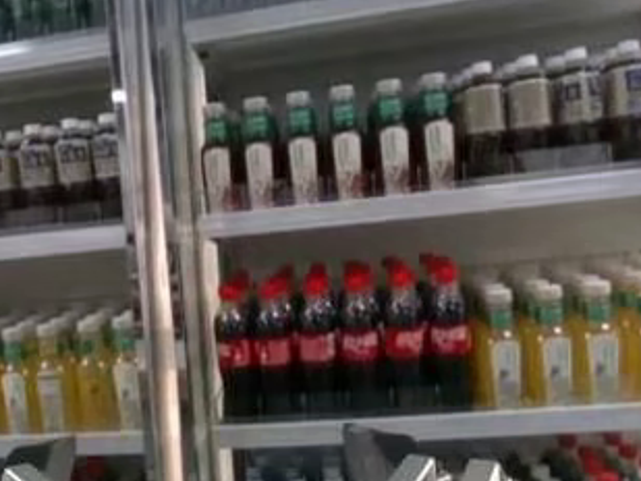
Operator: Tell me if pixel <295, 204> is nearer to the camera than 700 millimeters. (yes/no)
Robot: no
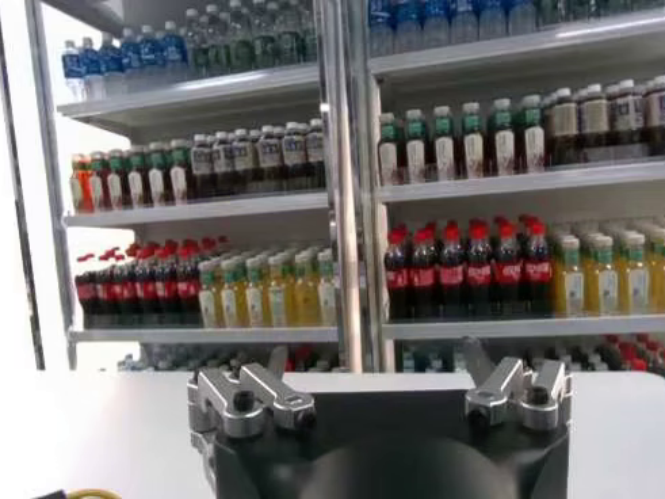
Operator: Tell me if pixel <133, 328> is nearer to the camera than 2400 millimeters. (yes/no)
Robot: yes
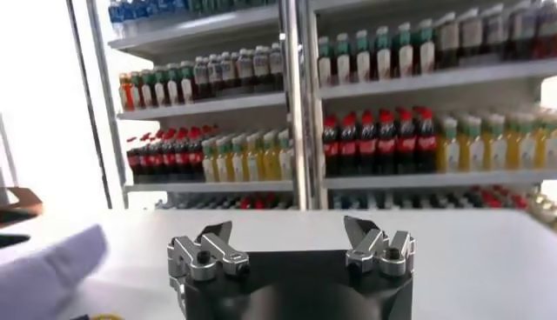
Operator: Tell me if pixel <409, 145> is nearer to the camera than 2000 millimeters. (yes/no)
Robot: yes
